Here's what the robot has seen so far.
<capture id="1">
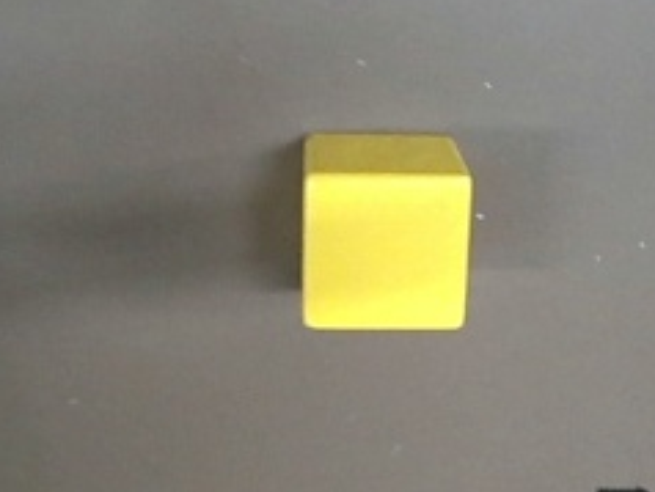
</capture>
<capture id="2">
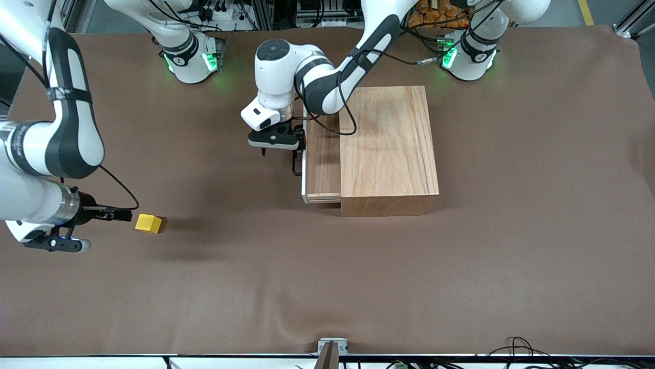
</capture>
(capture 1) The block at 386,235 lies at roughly 32.9 cm from the camera.
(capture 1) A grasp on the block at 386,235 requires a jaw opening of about 5.2 cm.
